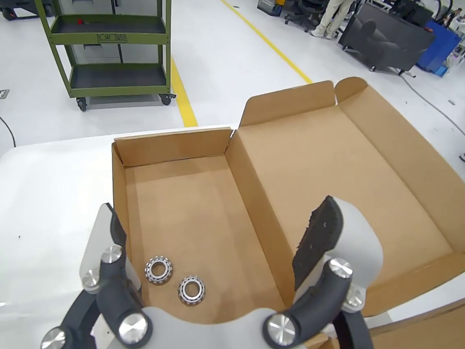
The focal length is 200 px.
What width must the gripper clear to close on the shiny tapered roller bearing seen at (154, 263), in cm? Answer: It's about 3.7 centimeters across.
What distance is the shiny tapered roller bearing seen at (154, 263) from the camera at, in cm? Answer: 27.5 centimeters from the camera.
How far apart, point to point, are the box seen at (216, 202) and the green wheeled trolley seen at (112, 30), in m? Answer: 1.310 meters
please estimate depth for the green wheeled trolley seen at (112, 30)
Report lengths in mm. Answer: It's roughly 1058 millimeters from the lens.
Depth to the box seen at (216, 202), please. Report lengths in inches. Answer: Close to 13.8 inches.
